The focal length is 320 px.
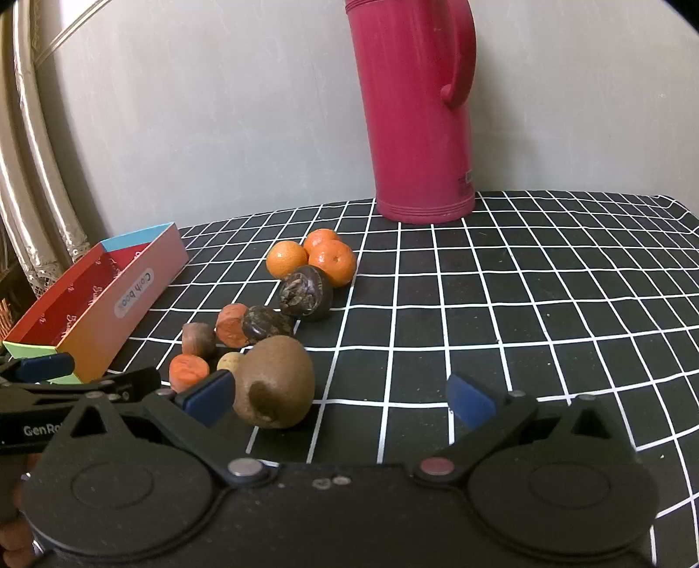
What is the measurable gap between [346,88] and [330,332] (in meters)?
0.36

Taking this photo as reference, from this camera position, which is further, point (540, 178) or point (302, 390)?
point (540, 178)

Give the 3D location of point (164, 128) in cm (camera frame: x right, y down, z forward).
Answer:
(-32.0, -30.8, 46.7)

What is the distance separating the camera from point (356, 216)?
1.383 feet

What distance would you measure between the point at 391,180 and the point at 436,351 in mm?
233

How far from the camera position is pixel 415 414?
0.18 meters

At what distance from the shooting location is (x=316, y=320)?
263 mm

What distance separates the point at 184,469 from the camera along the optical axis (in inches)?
2.03

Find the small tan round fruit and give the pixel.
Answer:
[230, 361]

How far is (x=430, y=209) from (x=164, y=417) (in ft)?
1.16

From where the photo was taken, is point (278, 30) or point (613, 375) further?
point (278, 30)

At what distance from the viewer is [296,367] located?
17.4 centimetres

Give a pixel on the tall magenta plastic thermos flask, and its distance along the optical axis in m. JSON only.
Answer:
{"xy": [415, 109], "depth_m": 0.297}

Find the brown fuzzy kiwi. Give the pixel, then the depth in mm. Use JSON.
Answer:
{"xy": [275, 387], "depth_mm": 163}

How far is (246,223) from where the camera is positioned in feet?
1.56

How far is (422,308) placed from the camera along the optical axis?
0.829ft

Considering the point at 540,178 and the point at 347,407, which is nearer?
the point at 347,407

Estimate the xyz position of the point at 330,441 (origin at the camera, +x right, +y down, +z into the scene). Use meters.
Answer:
(-0.006, 0.082, 0.173)

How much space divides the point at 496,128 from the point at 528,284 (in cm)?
28.0

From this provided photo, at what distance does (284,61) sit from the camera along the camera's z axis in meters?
0.39
